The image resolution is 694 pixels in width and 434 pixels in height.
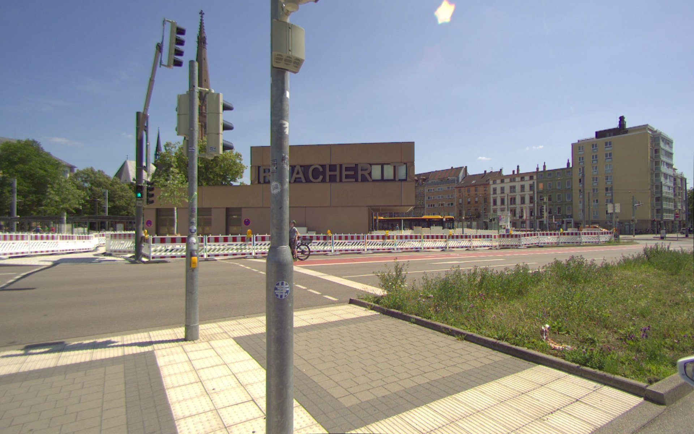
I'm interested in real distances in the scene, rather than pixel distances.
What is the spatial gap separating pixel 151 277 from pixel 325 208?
18635 mm

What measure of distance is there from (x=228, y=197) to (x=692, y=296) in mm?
27152

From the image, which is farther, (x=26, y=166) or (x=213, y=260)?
(x=26, y=166)

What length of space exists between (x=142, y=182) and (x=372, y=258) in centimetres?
1055

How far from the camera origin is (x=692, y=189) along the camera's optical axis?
79.0 meters

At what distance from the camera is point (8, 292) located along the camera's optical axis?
734cm

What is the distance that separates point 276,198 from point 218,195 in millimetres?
28280

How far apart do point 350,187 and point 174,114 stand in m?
22.8

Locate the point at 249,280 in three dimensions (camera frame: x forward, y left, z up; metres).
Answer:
(9.02, 2.54, -1.49)

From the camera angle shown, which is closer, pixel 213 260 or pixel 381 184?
pixel 213 260

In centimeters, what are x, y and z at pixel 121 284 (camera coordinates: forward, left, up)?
(826, 529, -144)

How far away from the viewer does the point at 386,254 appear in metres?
17.1

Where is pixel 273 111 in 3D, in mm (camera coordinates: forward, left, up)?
(2031, 433, 591)

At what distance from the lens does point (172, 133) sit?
4.78m

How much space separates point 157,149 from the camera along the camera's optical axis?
75341mm

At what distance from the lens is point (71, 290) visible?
759 centimetres

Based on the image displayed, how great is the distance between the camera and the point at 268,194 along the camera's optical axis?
2042 millimetres

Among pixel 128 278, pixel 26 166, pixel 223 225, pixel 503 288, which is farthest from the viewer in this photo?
pixel 26 166

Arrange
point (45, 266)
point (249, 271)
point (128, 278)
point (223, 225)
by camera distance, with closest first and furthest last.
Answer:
point (128, 278), point (249, 271), point (45, 266), point (223, 225)

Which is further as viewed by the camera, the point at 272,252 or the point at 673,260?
the point at 673,260

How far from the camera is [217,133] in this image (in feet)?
15.8

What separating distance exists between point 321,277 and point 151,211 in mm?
24823

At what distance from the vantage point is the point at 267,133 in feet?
6.66
